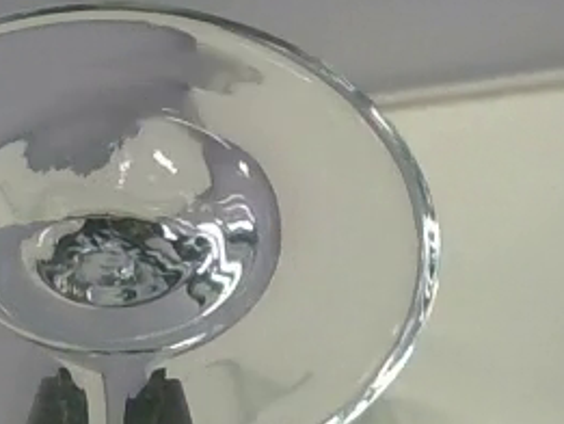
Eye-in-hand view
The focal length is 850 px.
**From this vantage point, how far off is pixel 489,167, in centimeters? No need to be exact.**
66 cm.

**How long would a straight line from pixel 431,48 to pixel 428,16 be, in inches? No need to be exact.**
2 in.

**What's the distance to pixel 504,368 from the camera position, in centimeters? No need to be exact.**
58 cm.

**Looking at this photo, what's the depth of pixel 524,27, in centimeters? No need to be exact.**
61 cm.

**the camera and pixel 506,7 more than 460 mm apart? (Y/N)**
Y.

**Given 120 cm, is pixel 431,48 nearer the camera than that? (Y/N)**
Y.

